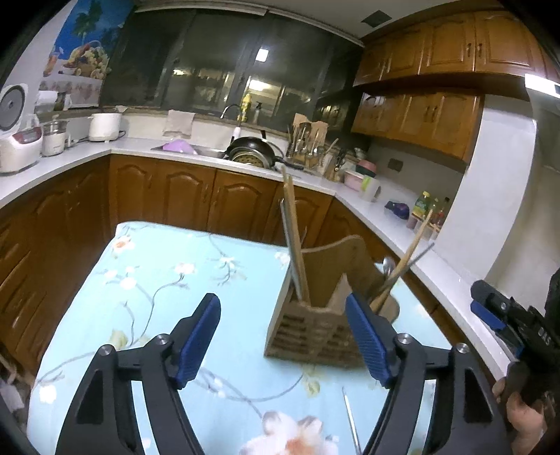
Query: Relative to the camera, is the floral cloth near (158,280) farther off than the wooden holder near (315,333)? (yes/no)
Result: Yes.
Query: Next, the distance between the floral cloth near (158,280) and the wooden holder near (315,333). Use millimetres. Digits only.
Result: 273
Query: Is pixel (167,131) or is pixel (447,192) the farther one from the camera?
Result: pixel (167,131)
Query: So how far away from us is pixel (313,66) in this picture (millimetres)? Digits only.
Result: 1459
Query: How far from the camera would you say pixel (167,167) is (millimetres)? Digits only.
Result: 1023
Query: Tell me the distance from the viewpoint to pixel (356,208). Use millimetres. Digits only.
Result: 1069
